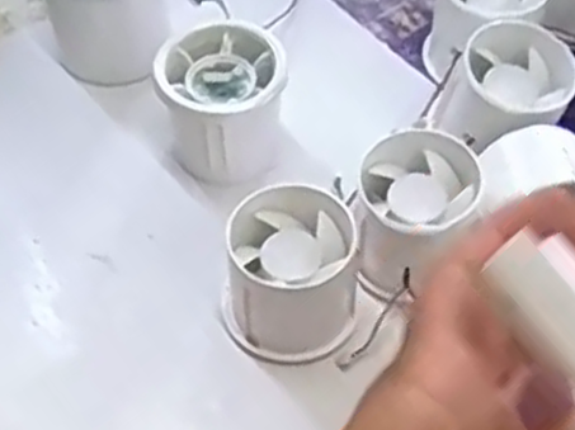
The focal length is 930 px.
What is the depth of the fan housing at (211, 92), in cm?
42.5
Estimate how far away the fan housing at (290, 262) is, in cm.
38.0
